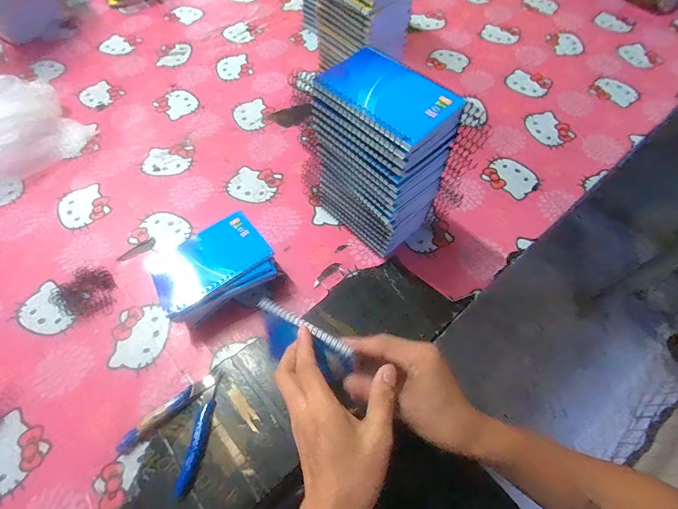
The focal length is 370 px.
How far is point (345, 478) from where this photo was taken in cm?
28.8

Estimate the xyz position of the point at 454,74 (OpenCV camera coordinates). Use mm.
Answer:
(234, -364, 749)

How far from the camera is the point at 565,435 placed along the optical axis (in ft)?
4.29

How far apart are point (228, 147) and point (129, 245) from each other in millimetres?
232

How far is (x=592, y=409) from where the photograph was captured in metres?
1.31

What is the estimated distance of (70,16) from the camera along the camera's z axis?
2.818ft

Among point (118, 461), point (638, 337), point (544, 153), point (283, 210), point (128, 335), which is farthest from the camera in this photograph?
point (638, 337)

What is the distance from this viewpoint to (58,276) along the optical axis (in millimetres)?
506

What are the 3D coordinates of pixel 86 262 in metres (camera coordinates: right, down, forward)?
(-0.361, 0.011, 0.518)

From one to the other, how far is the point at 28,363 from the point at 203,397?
0.23 meters

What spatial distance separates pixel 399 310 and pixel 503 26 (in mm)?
749

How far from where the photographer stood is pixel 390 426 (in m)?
0.31

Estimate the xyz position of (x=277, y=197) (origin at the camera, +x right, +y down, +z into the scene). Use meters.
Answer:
(-0.099, -0.090, 0.581)

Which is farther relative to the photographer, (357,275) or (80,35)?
(80,35)

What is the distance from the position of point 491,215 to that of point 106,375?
569 millimetres

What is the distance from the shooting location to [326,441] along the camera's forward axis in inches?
11.68

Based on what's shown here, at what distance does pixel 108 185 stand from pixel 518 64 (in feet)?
2.69

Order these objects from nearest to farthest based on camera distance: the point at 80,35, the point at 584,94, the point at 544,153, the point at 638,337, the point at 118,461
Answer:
the point at 118,461 < the point at 544,153 < the point at 584,94 < the point at 80,35 < the point at 638,337

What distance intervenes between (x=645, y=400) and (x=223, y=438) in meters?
1.51

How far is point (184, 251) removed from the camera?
18.07 inches

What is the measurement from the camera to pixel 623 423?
50.38 inches

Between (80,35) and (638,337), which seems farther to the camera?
(638,337)
